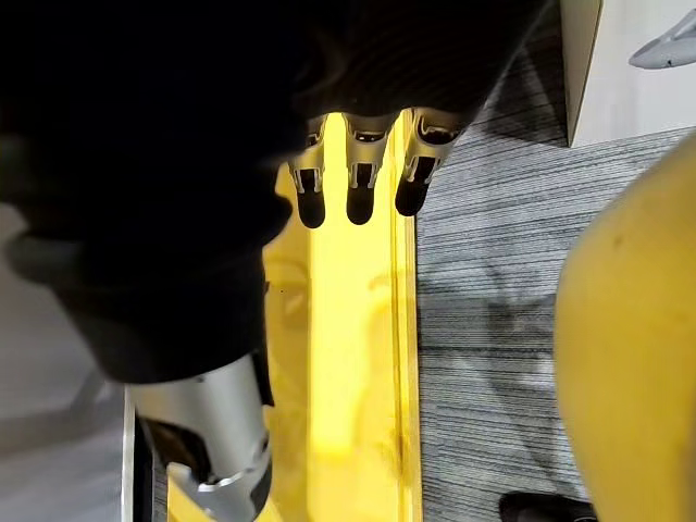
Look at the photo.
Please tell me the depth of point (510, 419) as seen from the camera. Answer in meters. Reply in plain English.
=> The range from the camera to point (510, 419) is 0.495 meters.
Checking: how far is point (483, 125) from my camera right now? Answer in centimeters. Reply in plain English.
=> The z-distance from the camera to point (483, 125) is 52.3 centimeters.
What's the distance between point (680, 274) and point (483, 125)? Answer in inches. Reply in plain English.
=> Point (680, 274) and point (483, 125) sit about 18.7 inches from each other.
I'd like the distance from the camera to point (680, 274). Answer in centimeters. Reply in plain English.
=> Point (680, 274) sits 12.3 centimeters from the camera.
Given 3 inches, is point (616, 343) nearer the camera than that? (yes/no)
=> No.
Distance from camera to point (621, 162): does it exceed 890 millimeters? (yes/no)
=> No.
